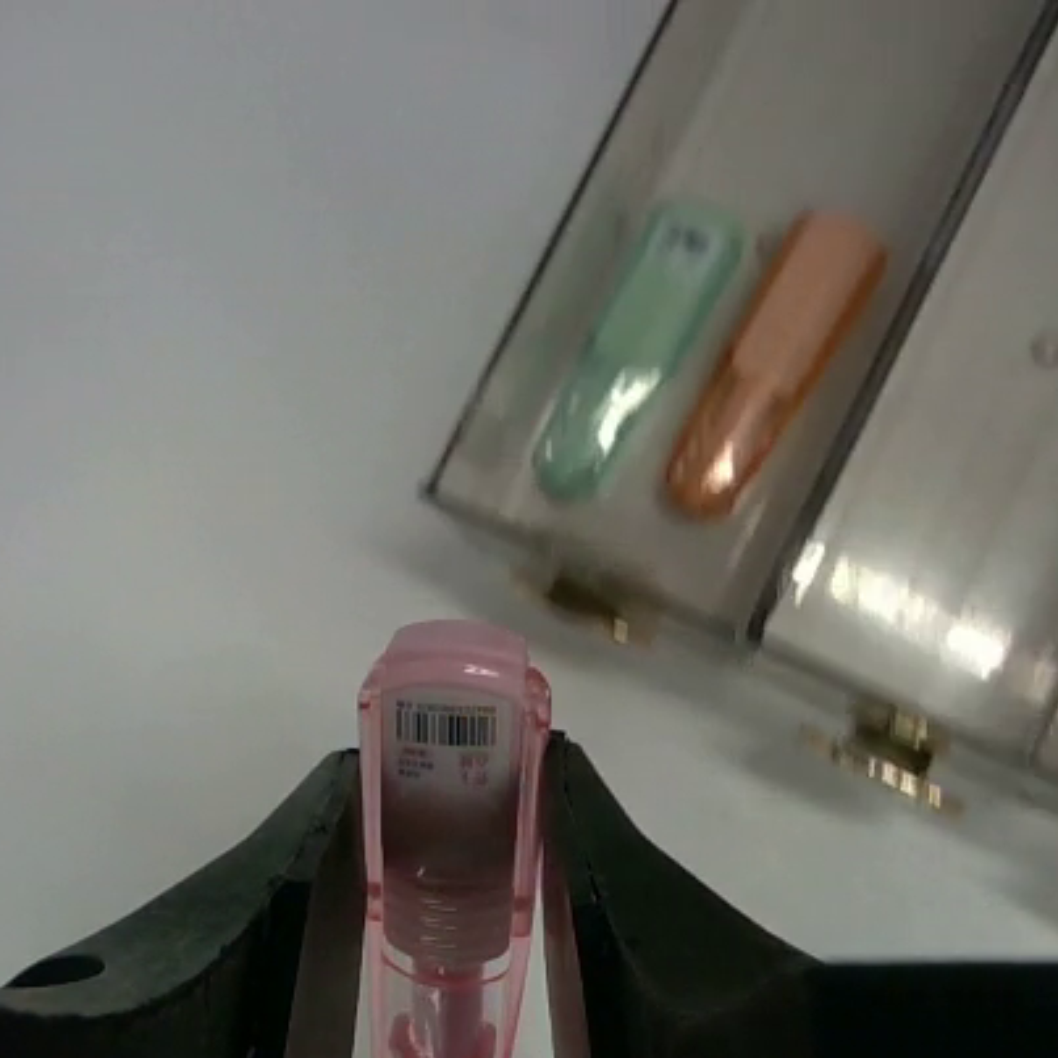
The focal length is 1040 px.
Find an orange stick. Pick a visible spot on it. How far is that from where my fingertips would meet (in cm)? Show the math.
Where the fingertips would meet: pixel (457, 772), depth ≈ 14.9 cm
Orange stick: pixel (773, 353), depth ≈ 26.4 cm
Ahead = object depth − fingertip depth = 26.4 − 14.9 = 11.5 cm
Right of the fingertips ≈ 7.7 cm
Down from the fingertips ≈ -9.2 cm
Straight-line distance = √(ahead² + right² + down²) = √(11.5² + 7.7² + (-9.2)²) = 16.6 cm
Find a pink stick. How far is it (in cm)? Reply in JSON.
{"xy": [450, 870], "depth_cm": 14.3}
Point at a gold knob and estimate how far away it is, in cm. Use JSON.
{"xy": [896, 752], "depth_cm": 23.0}
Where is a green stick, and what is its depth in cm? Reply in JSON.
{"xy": [639, 345], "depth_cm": 27.0}
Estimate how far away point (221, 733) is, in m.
0.293
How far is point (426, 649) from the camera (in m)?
0.137
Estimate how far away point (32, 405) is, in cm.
31.1
